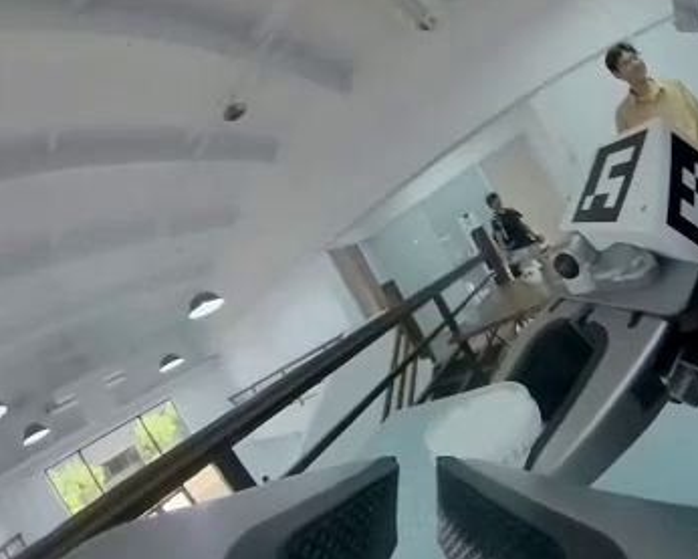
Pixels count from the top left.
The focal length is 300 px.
(1) The spot at (x=444, y=101) or the lid at (x=473, y=426): which one is nearer the camera?
Solution: the lid at (x=473, y=426)
(2) What's the depth to the spot at (x=539, y=497)?
Solution: 6 cm
(3) How far does the camera sit from the spot at (x=473, y=317)?
Solution: 157 cm
(4) Please compute the straight-line distance between the spot at (x=571, y=164) and the lid at (x=473, y=426).
Solution: 420 cm
(5) Depth to the spot at (x=426, y=249), please.
Solution: 505 cm
